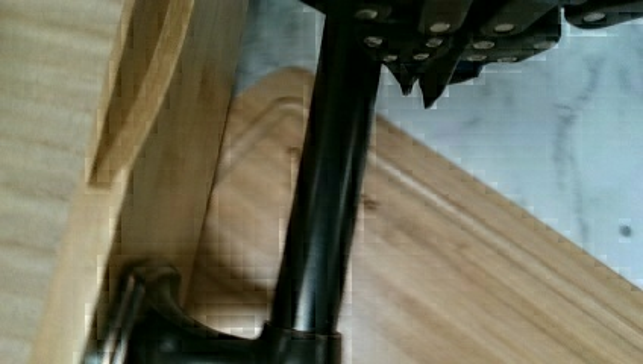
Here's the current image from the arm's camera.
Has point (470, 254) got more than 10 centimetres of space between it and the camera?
yes
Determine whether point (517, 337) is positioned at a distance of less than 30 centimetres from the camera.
yes
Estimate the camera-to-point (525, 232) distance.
22.1 centimetres
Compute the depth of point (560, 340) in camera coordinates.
21.4 centimetres
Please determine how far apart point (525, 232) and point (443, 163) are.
5.0 centimetres
